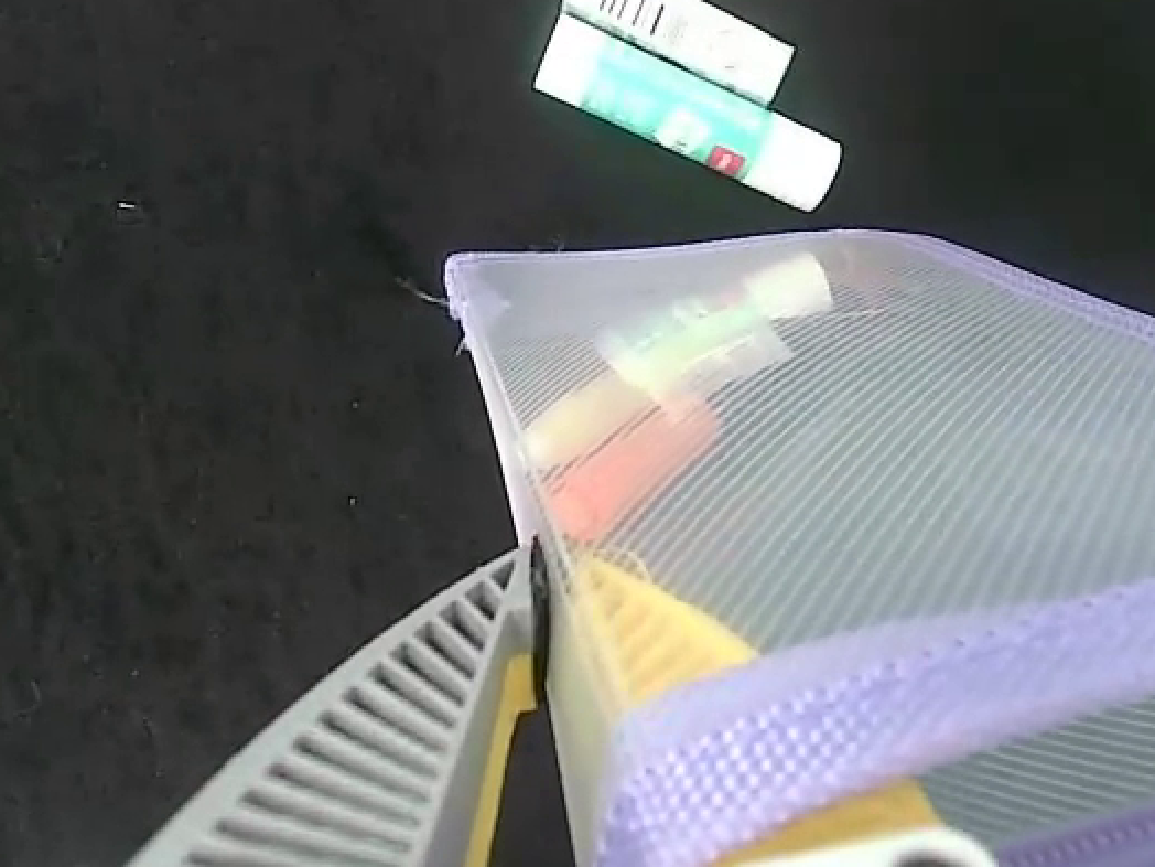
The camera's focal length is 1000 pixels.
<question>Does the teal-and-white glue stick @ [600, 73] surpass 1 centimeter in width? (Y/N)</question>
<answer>Y</answer>
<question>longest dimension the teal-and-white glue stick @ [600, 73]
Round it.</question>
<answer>9 centimeters</answer>
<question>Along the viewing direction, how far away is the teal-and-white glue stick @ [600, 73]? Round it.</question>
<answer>28 centimeters</answer>
